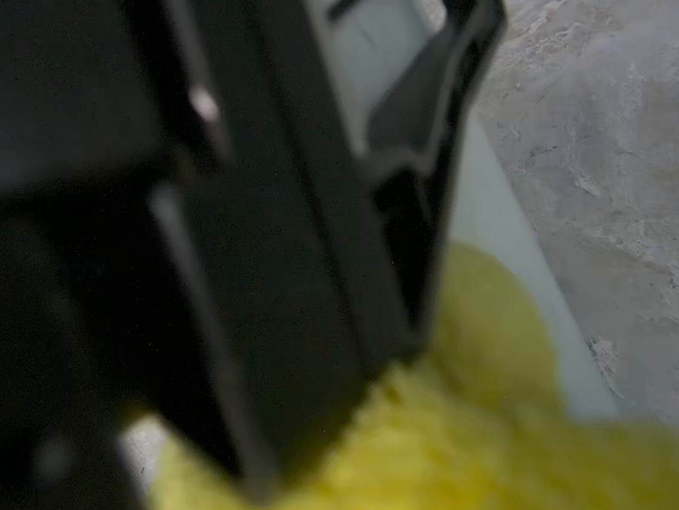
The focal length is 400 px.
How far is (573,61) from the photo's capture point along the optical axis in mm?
301

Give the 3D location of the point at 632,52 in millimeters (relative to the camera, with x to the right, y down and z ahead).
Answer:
(187, -124, 290)

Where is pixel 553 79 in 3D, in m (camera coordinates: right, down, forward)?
(0.144, -0.114, 0.299)

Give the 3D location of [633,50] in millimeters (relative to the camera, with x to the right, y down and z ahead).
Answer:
(188, -126, 291)

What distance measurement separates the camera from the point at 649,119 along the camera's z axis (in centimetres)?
26.7

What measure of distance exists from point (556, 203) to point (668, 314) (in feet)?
0.239

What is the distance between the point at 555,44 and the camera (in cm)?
31.2

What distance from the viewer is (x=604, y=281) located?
0.774 ft

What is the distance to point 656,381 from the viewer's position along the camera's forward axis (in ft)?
0.695

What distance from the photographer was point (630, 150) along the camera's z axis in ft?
0.861

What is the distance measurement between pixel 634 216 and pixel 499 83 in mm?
124

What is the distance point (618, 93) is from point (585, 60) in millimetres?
35

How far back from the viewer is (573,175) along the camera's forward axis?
26.6 centimetres

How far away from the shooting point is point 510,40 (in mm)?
326

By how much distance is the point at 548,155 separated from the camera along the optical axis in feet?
0.904

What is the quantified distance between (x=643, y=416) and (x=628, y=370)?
1.9 centimetres
